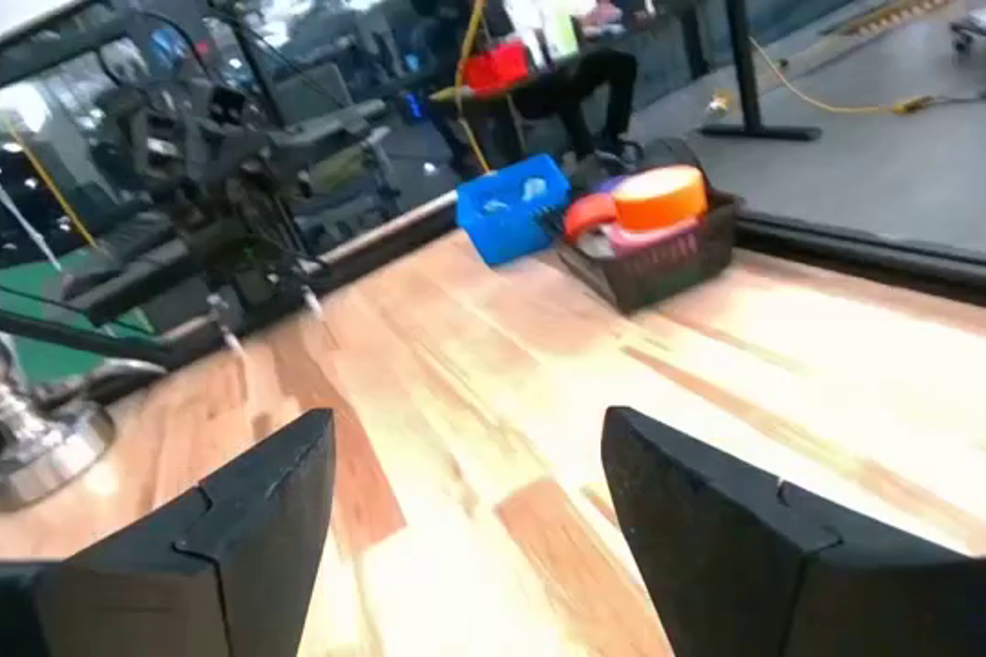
the dark basket near (649, 274) distance along gripper axis:
12 inches
required lateral move for the dark basket near (649, 274):
Right
